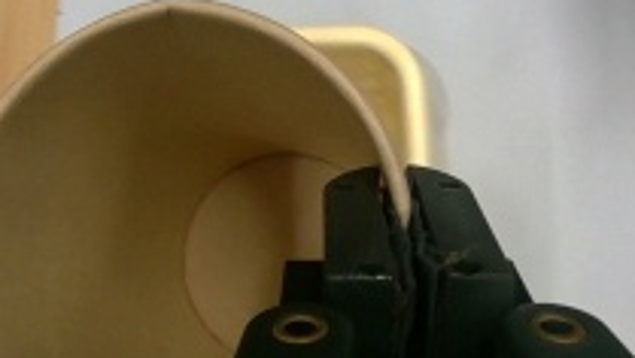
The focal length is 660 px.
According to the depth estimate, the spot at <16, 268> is 12.8 centimeters from the camera.
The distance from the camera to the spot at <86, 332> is 14.8 centimeters.
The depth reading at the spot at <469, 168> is 38.1 centimeters.
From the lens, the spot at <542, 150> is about 37.4 centimeters away.
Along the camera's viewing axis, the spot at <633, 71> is 37.2 centimeters out.
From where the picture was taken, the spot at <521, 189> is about 37.2 centimeters away.
